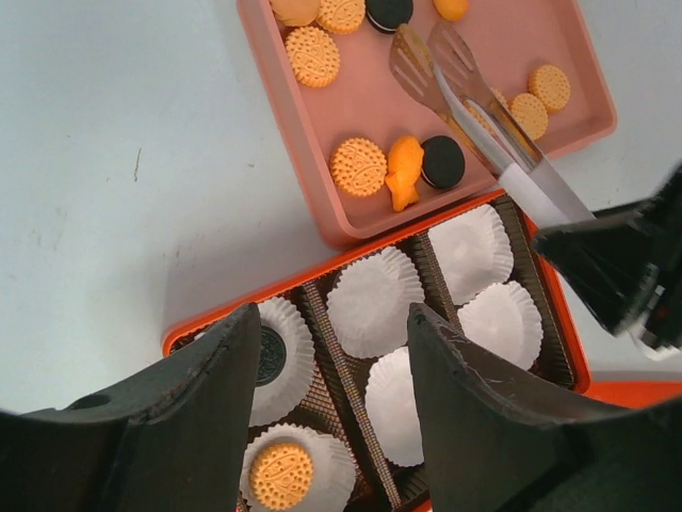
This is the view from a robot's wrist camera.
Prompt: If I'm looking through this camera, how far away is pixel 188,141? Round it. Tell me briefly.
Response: From the viewpoint of this photo, pixel 188,141 is 35 centimeters away.

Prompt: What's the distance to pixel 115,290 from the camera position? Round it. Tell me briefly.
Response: Pixel 115,290 is at a depth of 32 centimeters.

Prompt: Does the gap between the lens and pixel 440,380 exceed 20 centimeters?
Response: No.

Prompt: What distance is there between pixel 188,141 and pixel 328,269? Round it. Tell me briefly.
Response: The actual distance between pixel 188,141 and pixel 328,269 is close to 15 centimeters.

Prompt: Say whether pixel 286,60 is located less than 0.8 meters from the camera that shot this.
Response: Yes.

